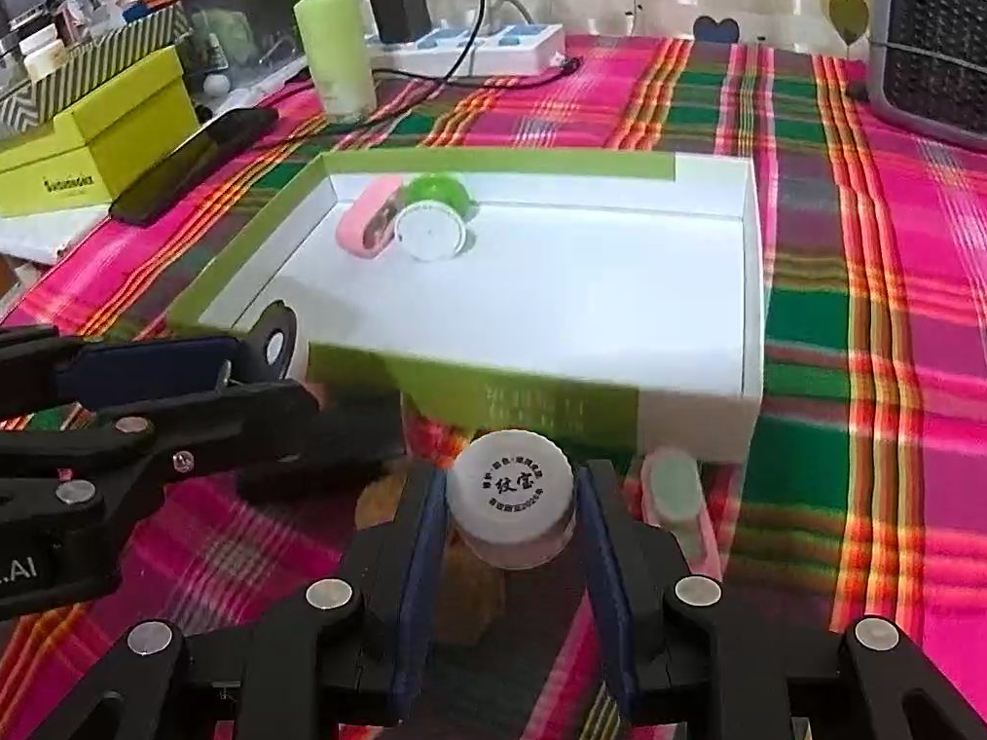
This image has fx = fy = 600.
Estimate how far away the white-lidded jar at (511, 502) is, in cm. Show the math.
Physical size ≈ 3.0 cm
Edge pixels: (511, 429), (511, 571)
Size in pixels = 571 - 429 = 142 px
Distance = focal length · physical size / size in pixels = 600 · 3.0 / 142 = 12.7 cm
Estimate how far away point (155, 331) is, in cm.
29.3
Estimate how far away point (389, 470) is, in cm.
18.9
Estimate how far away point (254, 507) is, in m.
0.203
